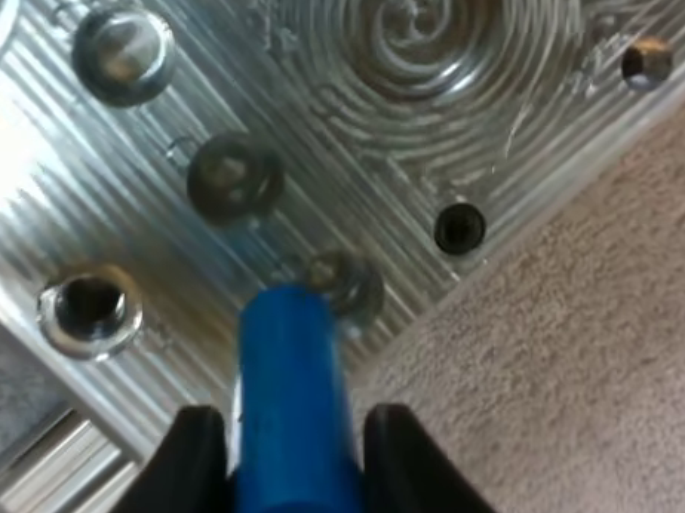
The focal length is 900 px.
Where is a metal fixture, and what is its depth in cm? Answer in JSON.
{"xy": [91, 313], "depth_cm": 17.1}
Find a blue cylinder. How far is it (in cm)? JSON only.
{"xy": [298, 487], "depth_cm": 9.5}
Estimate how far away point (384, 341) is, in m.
0.180
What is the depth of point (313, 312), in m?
0.143
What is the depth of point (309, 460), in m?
0.101
